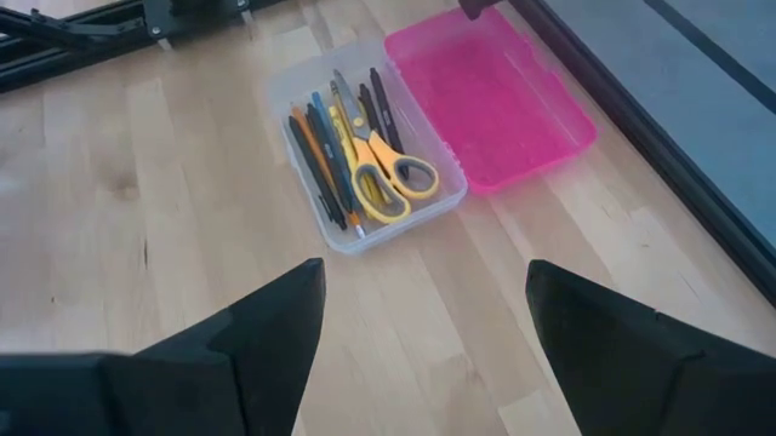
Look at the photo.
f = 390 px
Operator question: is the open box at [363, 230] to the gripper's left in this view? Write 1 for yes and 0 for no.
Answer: 1
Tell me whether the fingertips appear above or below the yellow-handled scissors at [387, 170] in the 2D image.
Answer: below
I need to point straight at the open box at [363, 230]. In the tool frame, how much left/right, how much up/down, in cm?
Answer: left by 3.2; down by 8.5
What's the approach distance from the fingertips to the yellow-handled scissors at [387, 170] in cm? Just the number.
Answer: 27.1
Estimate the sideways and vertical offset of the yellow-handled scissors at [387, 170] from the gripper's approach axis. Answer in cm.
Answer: left by 0.9; down by 3.5
